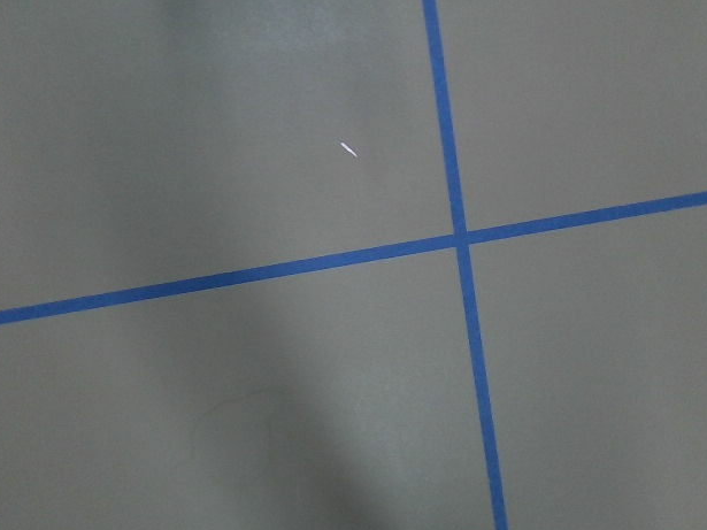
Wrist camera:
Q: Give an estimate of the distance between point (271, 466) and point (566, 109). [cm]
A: 35.2 centimetres.
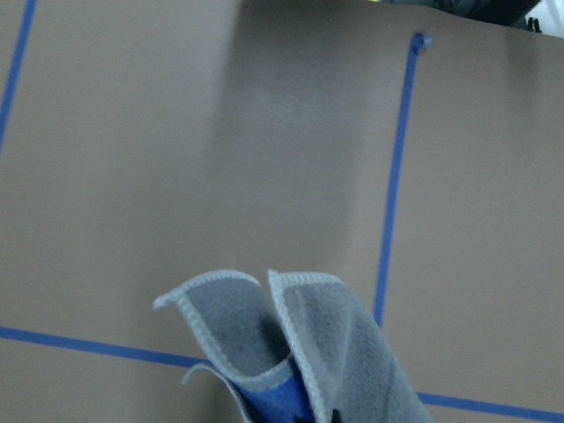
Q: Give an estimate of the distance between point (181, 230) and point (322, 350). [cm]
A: 27.4 centimetres.
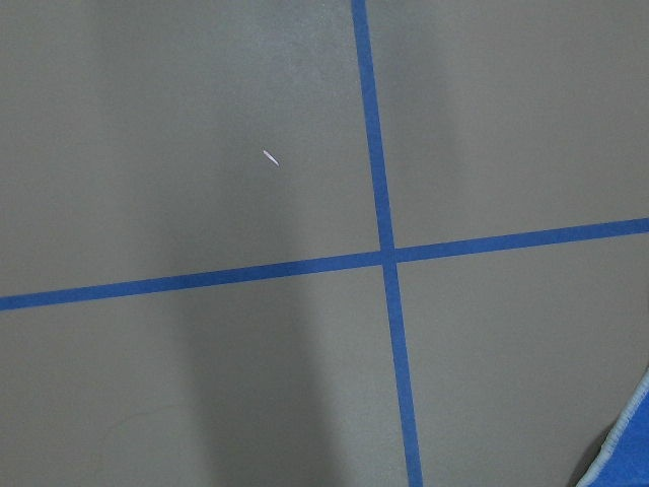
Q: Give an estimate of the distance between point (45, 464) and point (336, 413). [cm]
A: 22.3 centimetres.
